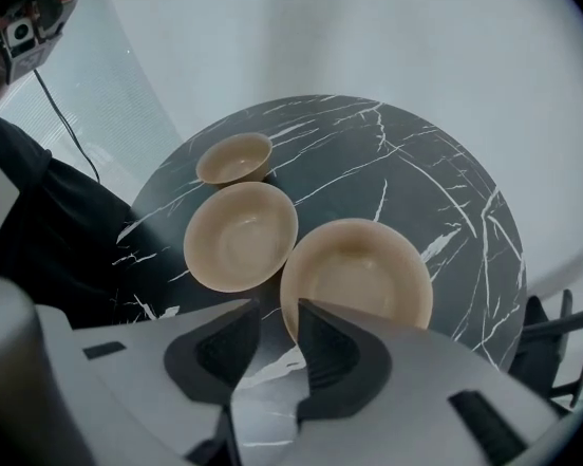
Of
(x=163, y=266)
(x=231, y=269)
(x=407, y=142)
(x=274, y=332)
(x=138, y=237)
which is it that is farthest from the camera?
(x=407, y=142)

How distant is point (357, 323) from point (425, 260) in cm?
15.0

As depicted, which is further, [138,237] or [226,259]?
[138,237]

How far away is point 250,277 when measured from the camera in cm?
16.1

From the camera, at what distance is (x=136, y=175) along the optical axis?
2.708 feet

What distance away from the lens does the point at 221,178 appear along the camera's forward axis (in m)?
0.242

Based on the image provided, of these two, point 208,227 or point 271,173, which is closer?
point 208,227

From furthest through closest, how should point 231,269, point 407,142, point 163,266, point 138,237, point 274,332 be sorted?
1. point 407,142
2. point 138,237
3. point 163,266
4. point 231,269
5. point 274,332

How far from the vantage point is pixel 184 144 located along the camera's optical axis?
0.359 metres

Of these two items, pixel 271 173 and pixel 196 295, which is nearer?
pixel 196 295

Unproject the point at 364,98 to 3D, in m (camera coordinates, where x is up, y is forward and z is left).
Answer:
(0.402, 0.370, -0.232)

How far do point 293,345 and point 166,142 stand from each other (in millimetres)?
1492

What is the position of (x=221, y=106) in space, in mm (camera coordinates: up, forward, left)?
(647, 625, 354)

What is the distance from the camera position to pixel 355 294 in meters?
0.155

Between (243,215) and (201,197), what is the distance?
0.393 feet

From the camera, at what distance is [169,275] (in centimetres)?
18.2

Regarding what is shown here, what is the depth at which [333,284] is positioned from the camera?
158 millimetres

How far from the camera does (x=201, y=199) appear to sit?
0.790 ft

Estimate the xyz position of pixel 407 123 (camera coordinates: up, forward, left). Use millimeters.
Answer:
(260, 293, -289)

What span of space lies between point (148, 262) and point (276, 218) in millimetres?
216

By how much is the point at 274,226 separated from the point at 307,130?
0.824ft

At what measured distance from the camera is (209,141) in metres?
0.340

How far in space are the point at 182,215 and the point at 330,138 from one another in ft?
1.002
